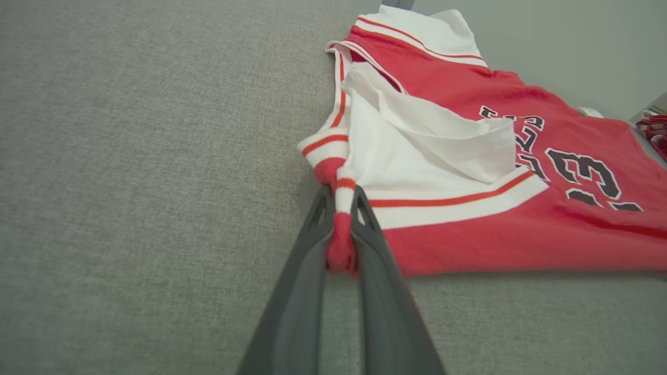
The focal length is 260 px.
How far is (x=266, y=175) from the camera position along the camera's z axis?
0.140m

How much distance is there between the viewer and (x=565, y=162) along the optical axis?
8.88 inches

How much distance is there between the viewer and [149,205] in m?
0.117

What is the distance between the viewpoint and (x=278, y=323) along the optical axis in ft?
0.177

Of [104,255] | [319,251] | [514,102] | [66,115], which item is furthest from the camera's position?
[514,102]

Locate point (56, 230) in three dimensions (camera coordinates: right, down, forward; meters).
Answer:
(-0.117, 0.022, 0.101)

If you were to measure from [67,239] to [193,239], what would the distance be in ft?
0.164

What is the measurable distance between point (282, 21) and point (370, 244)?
24.5cm

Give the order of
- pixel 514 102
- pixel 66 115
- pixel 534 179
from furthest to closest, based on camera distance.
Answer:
pixel 514 102
pixel 534 179
pixel 66 115

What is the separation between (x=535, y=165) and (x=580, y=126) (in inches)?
4.80

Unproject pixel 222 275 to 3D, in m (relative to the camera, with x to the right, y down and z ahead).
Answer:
(-0.049, 0.042, 0.111)

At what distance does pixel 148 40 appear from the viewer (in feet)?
0.577

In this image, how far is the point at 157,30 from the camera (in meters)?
0.185

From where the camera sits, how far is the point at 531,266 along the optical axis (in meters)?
0.144

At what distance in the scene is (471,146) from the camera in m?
0.154

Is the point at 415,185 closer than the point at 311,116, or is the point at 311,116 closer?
the point at 415,185

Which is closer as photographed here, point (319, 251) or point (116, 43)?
point (319, 251)

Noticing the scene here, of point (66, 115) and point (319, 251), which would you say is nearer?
point (319, 251)

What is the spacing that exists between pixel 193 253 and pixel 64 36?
0.182 m

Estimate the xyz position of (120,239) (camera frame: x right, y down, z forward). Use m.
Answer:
(-0.092, 0.026, 0.107)

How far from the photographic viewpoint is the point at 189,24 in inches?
7.86

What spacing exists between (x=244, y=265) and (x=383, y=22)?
27.7 centimetres

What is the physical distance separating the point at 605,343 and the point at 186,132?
0.955 ft
